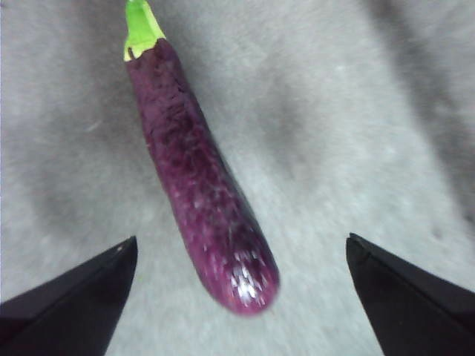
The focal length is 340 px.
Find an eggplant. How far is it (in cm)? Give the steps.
Position in the image: (226, 246)
Edge pixels: (127, 37), (258, 312)
Span in the image = sqrt((258 - 127)^2 + (312 - 37)^2) = 305 px
Physical span ≈ 15.9 cm
Distance from the camera = focal length * physical span / span in the image = 340 * 15.9 / 305 = 17.7 cm
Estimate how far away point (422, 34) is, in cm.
22.7
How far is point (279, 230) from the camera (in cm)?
21.0
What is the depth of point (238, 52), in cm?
21.2
